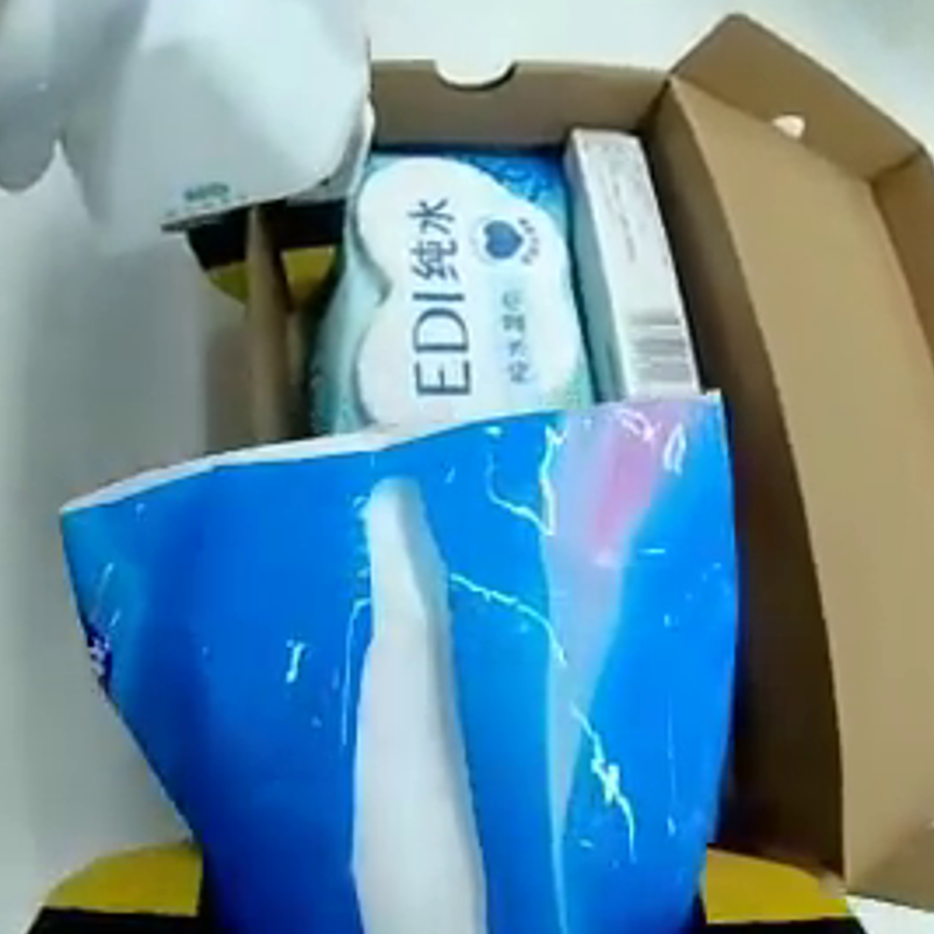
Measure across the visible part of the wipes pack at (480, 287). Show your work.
True span ≈ 8.0 cm
Edge pixels: (335, 294), (573, 284)
Span in the image = sqrt((573 - 335)^2 + (294 - 284)^2) = 238 px
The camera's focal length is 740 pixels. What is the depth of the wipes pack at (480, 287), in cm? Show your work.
Depth = focal length * true span / span in the image = 740 * 8.0 / 238 = 24.9 cm
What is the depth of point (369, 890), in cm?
7.4
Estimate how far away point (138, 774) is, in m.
0.247
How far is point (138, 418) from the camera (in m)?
0.274
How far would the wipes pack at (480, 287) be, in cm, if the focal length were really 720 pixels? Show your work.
Depth = focal length * true span / span in the image = 720 * 8.0 / 238 = 24.2 cm
